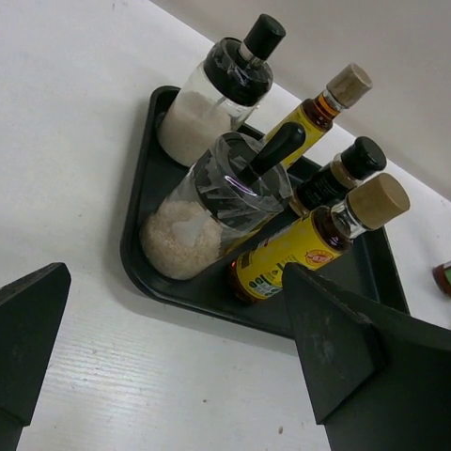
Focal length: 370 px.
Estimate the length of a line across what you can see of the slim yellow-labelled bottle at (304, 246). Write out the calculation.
Actual size ~ 14.9 cm
Edge pixels: (234, 290), (401, 187)
Apparent size = sqrt((401 - 234)**2 + (290 - 187)**2) = 196 px
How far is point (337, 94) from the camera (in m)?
0.31
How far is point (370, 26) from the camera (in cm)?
51.0
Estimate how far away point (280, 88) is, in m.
0.57
